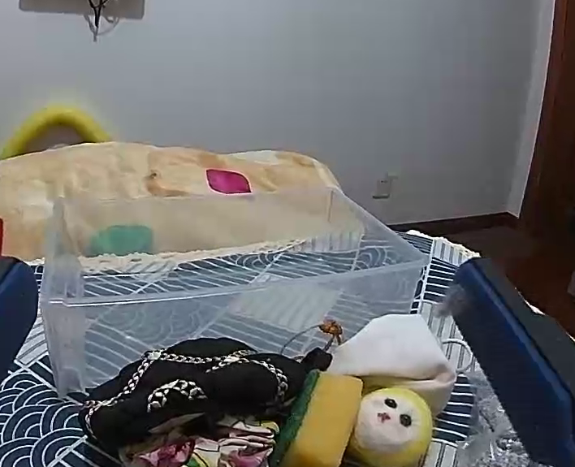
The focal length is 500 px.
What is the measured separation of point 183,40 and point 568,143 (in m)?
1.798

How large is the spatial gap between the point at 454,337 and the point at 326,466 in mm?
194

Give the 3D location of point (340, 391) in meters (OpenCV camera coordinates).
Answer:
(0.030, 0.088, 0.265)

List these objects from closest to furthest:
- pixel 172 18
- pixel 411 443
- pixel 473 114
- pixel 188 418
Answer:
pixel 188 418 < pixel 411 443 < pixel 172 18 < pixel 473 114

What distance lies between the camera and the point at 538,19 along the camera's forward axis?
2.109m

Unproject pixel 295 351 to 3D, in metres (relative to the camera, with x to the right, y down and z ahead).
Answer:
(0.006, 0.081, 0.336)

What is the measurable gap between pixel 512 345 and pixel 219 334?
233mm

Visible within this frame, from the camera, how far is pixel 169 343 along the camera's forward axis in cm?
29.6

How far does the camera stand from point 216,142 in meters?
1.747

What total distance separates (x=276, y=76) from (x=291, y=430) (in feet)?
5.351

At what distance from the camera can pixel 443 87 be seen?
2.023 meters

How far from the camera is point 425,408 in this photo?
26.4 cm

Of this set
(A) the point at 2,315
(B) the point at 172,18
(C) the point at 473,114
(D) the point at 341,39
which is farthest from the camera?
(C) the point at 473,114

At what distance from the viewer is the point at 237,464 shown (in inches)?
8.43

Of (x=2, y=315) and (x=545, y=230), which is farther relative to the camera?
(x=545, y=230)

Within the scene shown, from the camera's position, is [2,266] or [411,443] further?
[411,443]

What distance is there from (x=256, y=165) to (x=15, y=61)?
96.5 centimetres

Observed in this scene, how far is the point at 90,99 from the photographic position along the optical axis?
1515 mm

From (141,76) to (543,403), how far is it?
165.3cm

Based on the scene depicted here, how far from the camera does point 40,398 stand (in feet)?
0.919

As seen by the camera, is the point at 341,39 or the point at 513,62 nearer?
the point at 341,39

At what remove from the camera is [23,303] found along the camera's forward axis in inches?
4.13

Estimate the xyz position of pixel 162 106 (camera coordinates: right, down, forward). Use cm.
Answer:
(-42.3, -42.3, 161.8)
